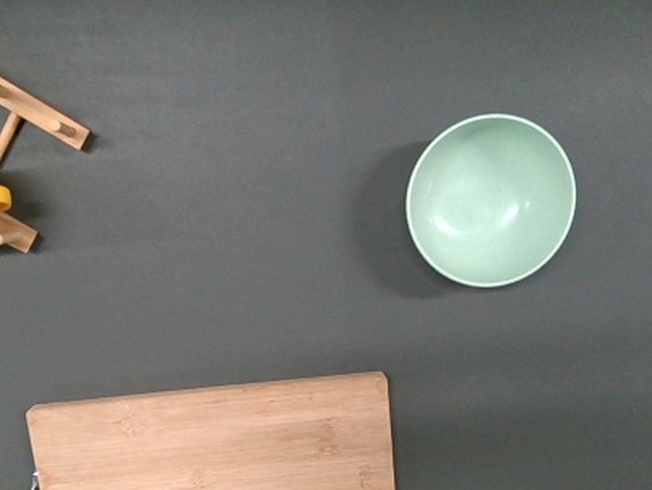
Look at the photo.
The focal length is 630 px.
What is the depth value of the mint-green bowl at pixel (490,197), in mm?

536 mm

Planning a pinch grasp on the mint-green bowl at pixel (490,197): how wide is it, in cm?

13.2 cm

